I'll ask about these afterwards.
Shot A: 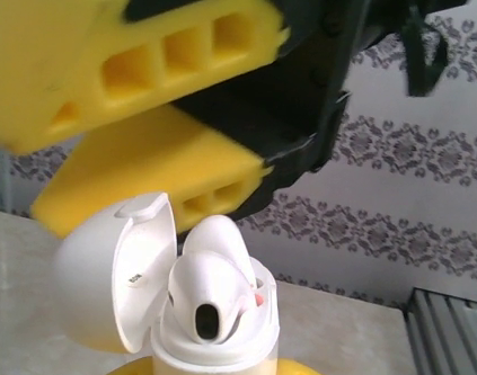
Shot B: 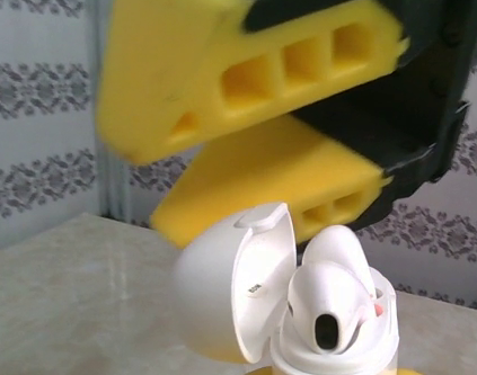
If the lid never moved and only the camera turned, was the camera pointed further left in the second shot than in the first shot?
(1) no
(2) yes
(2)
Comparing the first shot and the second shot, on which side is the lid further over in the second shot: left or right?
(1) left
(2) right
(2)
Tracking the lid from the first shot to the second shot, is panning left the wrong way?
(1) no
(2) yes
(2)
